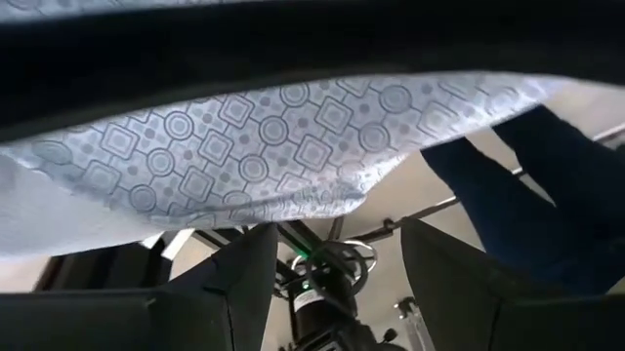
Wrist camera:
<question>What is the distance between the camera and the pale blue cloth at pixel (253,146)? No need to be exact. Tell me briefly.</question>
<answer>That's 9 centimetres.</answer>
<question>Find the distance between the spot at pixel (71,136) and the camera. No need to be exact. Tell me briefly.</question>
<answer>It's roughly 8 centimetres from the lens.</answer>
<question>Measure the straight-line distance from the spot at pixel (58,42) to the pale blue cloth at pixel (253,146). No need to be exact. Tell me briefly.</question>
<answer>It comes to 5 centimetres.</answer>
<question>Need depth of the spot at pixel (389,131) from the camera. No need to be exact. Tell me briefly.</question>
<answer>9 centimetres from the camera.</answer>
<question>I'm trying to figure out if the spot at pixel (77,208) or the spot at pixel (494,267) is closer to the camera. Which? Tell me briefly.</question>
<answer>the spot at pixel (494,267)</answer>
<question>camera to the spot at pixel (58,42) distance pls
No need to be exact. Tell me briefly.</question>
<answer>Roughly 6 centimetres from the viewpoint.</answer>
